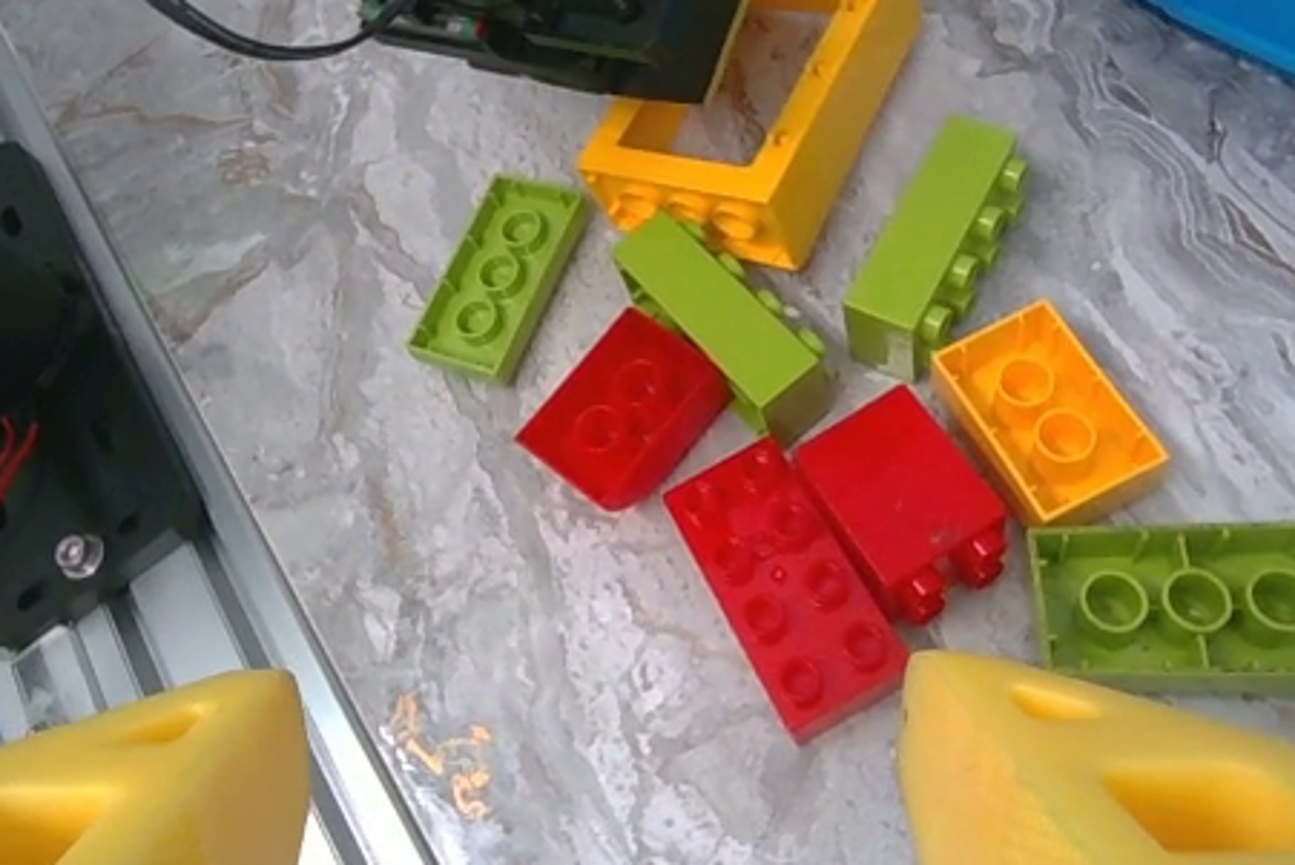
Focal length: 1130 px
Operator: Does moving the metal rail at (190, 622) a short way to the left in the image take it farther from the orange brick at (1046, 412)?
Robot: yes
Operator: To put a marker next to the metal rail at (190, 622) on the side farthest from the orange brick at (1046, 412), should it go on the right or left of the metal rail at (190, 622) in the photo?
Robot: left
Operator: Scanning this photo from top to bottom, which do you reach first, the orange brick at (1046, 412) or the metal rail at (190, 622)?
Robot: the orange brick
